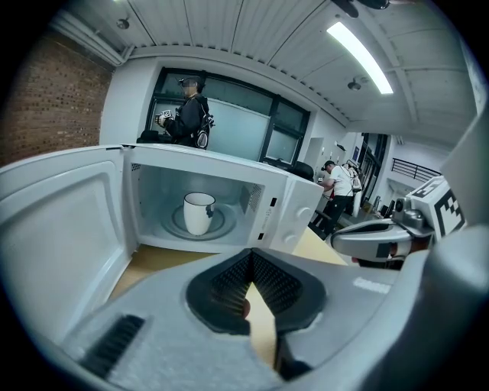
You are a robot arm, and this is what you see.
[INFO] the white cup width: 69 millimeters
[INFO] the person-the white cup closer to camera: the white cup
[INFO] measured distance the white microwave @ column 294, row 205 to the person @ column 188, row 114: 1108 millimeters
